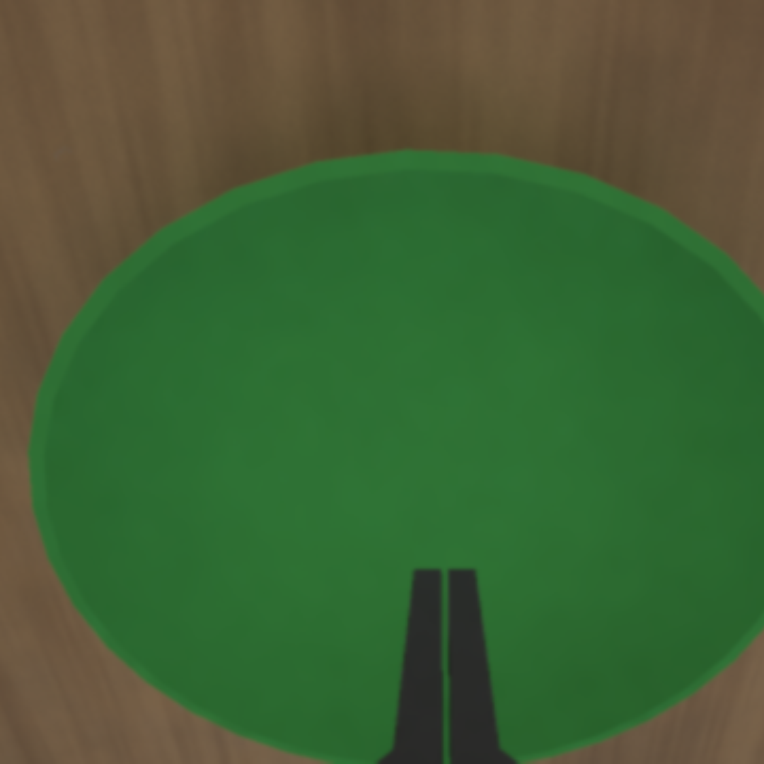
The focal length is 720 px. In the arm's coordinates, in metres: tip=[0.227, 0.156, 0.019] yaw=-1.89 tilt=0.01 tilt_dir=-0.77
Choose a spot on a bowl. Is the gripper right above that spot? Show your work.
Bowl: at (427, 433)
Going straight down, the gripper lands at: (442, 481)
Offset right in the image ≈ -0.004 m
Offset up in the image ≈ 0.015 m
Image right, in the arm's axes = (cos(yaw), sin(yaw)) = (cos(-1.89), sin(-1.89)) = (-0.314, -0.949)
Image up, in the arm's axes = (-sin(yaw), cos(yaw)) = (0.949, -0.314)
Move = offset right × image right + offset up × image up = -0.004 × (-0.314, -0.949) + 0.015 × (0.949, -0.314) = (0.015, -0.001) m
Goal = tip + move = (0.227, 0.156) + (0.015, -0.001) = (0.242, 0.155) m
Distance to move = √(0.015² + (-0.001)²) = 0.015 m
Lined up (within 0.02 m)? 0.015 < 0.02, so yes
